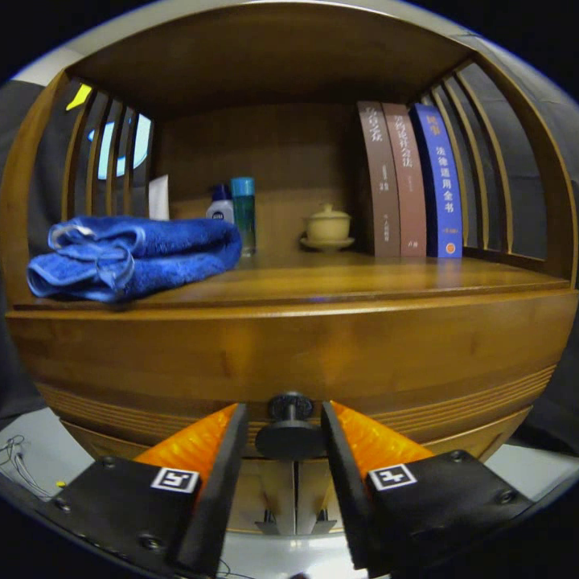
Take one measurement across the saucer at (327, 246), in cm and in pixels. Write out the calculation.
Actual span ~ 7.5 cm
Edge pixels: (302, 244), (350, 245)
Span in pixels = sqrt((350 - 302)**2 + (245 - 244)**2) = 48 px
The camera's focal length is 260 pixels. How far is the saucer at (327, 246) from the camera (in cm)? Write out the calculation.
Depth = focal length * actual span / span in pixels = 260 * 7.5 / 48 = 40.6 cm
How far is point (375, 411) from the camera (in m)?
0.148
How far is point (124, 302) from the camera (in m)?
0.150
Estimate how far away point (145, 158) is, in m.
0.391
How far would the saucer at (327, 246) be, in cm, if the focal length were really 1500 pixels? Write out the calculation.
Depth = focal length * actual span / span in pixels = 1500 * 7.5 / 48 = 234.4 cm
